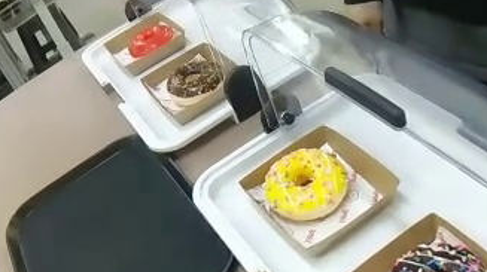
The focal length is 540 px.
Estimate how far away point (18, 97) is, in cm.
104.4
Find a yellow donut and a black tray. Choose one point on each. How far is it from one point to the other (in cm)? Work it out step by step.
Yellow donut: at (307, 183), depth ≈ 60.3 cm
Black tray: at (115, 251), depth ≈ 65.5 cm
Offset across the image ≈ 24.9 cm
Depth offset = 65.5 - 60.3 = 5.2 cm
Distance = sqrt(offset across the image^2 + depth offset^2) = sqrt(24.9^2 + 5.2^2) = 25.4 cm
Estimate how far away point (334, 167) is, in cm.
59.1
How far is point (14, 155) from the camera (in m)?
0.888
